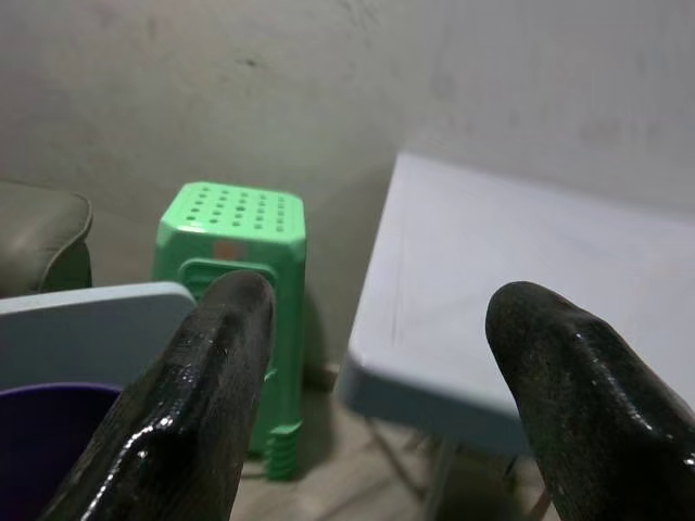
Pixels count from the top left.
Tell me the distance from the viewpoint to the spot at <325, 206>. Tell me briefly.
Roughly 103.1 cm from the viewpoint.
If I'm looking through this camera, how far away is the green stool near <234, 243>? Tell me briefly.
75.9 cm from the camera.
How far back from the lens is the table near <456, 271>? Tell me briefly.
43.6 cm or so.
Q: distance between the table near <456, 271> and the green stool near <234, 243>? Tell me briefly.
Looks like 44.9 cm.
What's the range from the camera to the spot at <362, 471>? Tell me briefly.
I'd say 101.2 cm.
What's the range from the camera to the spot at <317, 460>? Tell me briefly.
Roughly 101.6 cm.
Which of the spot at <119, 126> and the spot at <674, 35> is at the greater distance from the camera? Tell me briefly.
That would be the spot at <119, 126>.
